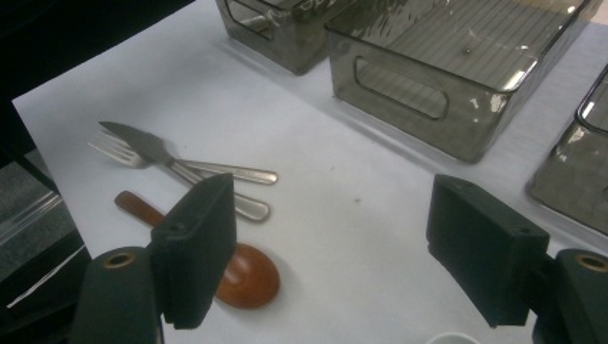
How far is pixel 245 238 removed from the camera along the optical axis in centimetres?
24.4

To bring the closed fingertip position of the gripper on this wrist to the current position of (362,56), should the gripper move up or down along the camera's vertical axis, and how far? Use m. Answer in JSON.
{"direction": "up", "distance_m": 0.098}

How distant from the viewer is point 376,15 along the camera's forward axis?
30.2 cm

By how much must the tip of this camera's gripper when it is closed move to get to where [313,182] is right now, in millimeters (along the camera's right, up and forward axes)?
(-1, -2, 151)

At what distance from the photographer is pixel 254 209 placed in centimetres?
25.4

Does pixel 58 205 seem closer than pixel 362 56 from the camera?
No

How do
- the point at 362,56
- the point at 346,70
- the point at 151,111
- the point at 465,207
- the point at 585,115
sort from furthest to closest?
the point at 151,111 → the point at 346,70 → the point at 362,56 → the point at 585,115 → the point at 465,207

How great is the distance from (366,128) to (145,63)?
0.313 meters

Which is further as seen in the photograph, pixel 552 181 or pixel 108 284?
pixel 552 181

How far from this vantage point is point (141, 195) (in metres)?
0.286

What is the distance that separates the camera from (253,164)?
0.285m

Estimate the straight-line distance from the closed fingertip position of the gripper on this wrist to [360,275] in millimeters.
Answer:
124

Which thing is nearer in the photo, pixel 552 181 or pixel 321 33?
pixel 552 181

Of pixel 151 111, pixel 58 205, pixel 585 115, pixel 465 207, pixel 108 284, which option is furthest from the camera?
pixel 58 205

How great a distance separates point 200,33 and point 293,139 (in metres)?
0.253

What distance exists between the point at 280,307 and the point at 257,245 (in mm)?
49

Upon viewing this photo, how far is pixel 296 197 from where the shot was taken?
25.8 centimetres

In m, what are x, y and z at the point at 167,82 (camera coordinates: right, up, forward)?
(-0.167, 0.110, 0.379)

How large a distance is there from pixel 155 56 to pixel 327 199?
32.7cm

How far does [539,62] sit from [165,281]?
0.816 feet

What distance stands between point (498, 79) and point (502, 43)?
0.057 meters

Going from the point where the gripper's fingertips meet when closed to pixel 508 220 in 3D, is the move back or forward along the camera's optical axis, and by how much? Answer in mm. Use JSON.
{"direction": "back", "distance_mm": 40}

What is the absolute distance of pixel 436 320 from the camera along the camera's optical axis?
19.1 cm

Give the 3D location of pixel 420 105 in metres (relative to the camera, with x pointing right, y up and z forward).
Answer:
(0.108, 0.062, 0.287)

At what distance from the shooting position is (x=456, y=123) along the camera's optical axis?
8.87 inches

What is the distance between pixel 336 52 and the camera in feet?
0.874

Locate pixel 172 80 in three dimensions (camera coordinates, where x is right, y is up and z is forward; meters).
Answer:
(-0.160, 0.112, 0.380)
